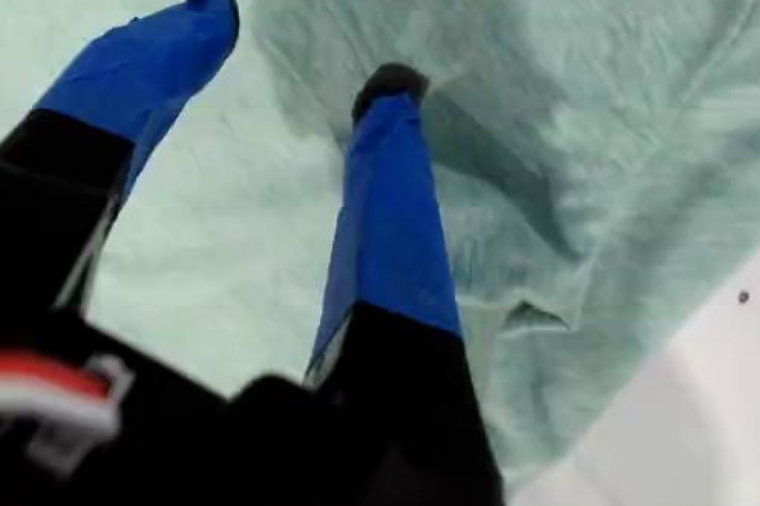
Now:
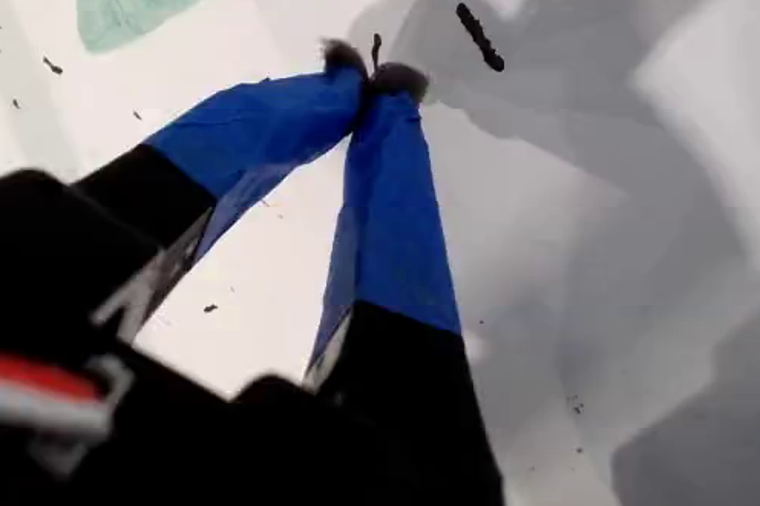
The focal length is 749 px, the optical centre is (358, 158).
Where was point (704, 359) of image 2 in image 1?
out of view
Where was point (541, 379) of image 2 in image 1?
out of view
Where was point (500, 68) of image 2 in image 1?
out of view
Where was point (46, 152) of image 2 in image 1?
out of view
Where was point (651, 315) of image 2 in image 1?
out of view
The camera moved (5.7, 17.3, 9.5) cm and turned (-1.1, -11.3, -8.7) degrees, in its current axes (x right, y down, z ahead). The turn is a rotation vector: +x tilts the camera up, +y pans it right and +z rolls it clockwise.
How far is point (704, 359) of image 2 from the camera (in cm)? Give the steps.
In image 1: out of view, so can't triangulate
Depth by eye ≈ 15.6 cm
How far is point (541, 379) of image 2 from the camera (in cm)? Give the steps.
In image 1: out of view, so can't triangulate
Depth by eye ≈ 18.3 cm
